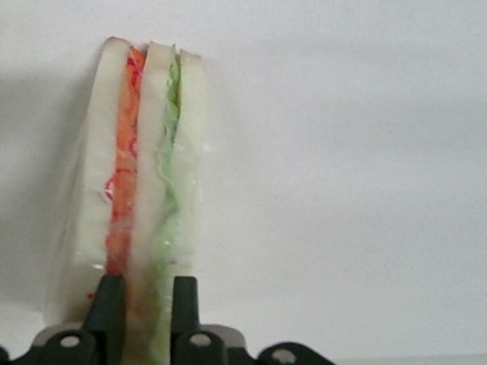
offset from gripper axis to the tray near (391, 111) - 12.7 centimetres right / 5.0 centimetres up
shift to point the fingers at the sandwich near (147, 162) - 0.2 centimetres left / 4.3 centimetres up
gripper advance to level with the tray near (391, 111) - 12.5 centimetres
